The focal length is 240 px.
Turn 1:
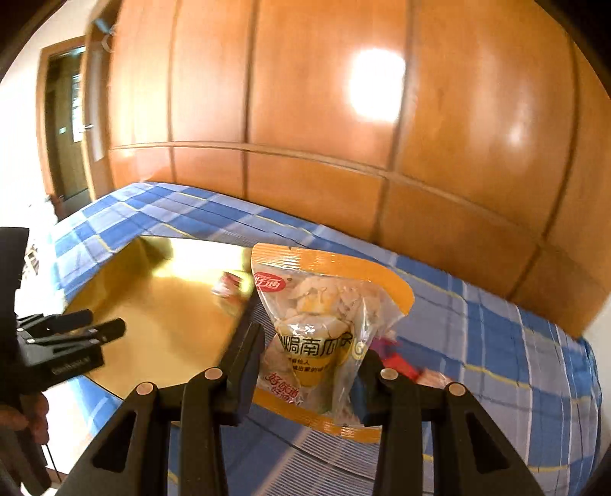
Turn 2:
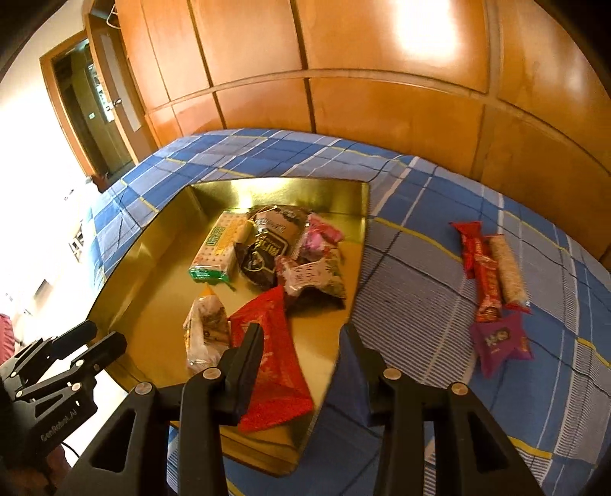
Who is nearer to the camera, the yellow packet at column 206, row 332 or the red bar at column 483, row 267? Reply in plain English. The yellow packet, I think.
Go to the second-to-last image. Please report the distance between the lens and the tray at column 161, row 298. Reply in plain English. Maybe 32.7 cm.
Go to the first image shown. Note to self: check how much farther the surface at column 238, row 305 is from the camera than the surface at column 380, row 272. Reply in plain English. Roughly 21.4 cm farther from the camera.
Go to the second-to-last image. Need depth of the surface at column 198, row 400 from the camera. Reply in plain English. The camera is 5.8 cm from the surface at column 198, row 400.
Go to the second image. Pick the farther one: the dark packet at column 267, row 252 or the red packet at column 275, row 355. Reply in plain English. I think the dark packet.
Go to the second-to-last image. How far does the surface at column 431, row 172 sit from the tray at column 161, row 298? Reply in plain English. That's roughly 54.3 cm.
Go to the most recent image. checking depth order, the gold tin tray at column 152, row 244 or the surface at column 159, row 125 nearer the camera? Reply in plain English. The gold tin tray at column 152, row 244 is nearer the lens.
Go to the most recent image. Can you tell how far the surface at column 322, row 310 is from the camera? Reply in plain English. Somewhere near 21.2 cm.
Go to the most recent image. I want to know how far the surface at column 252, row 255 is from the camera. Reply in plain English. Roughly 23.0 cm from the viewpoint.
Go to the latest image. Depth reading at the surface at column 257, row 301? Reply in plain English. I'd estimate 20.7 cm.
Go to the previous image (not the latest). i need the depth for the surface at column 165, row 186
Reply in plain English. Maybe 74.5 cm.
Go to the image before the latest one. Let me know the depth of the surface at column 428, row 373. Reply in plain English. About 23.9 cm from the camera.
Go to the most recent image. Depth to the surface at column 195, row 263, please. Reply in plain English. 24.6 cm or so.
